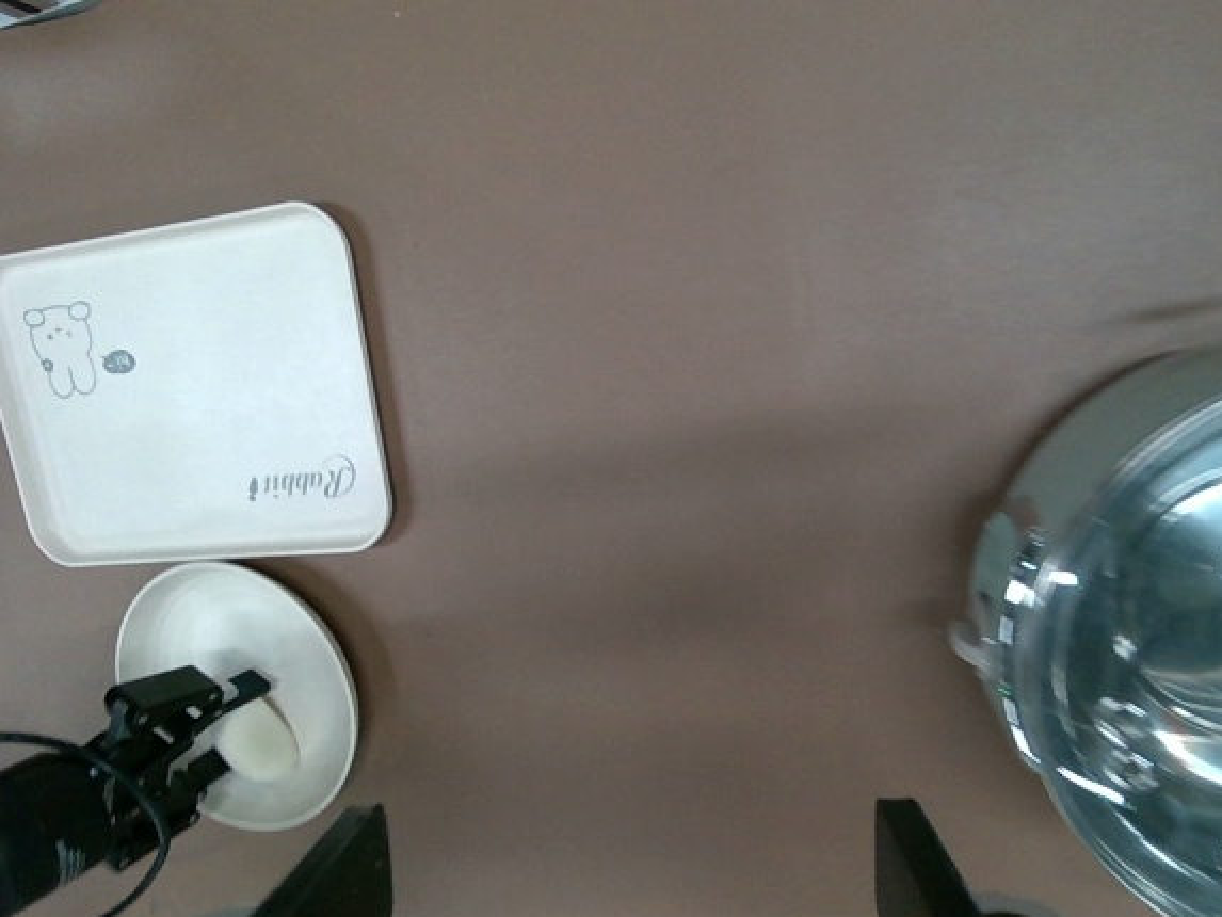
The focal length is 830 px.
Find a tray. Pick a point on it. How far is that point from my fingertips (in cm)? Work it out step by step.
Where the fingertips would meet: at (633, 815), depth ≈ 16.4 cm
Tray: at (186, 395), depth ≈ 55.4 cm
Forward = object depth − fingertip depth = 55.4 − 16.4 = 39.0 cm
Right of the fingertips ≈ -32.8 cm
Down from the fingertips ≈ -14.1 cm
Total distance = √(forward² + right² + down²) = √(39.0² + (-32.8)² + (-14.1)²) = 52.9 cm
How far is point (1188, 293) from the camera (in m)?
0.400
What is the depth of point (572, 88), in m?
0.453
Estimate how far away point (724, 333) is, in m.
0.460
